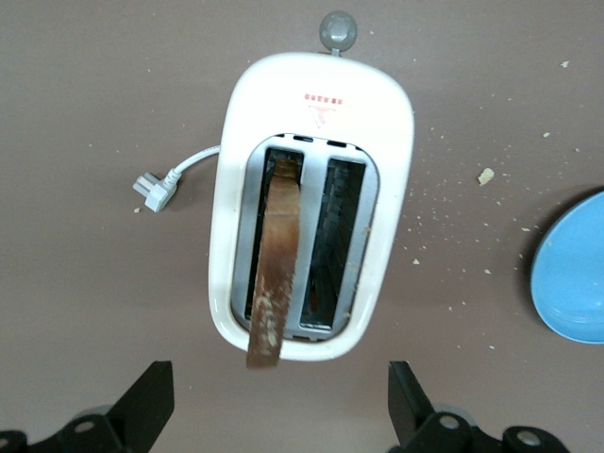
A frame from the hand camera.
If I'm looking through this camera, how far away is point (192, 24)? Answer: roughly 35.7 cm
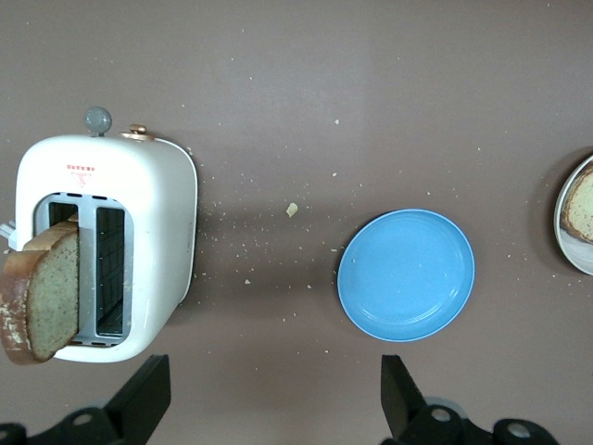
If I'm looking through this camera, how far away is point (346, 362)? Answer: roughly 56.0 cm
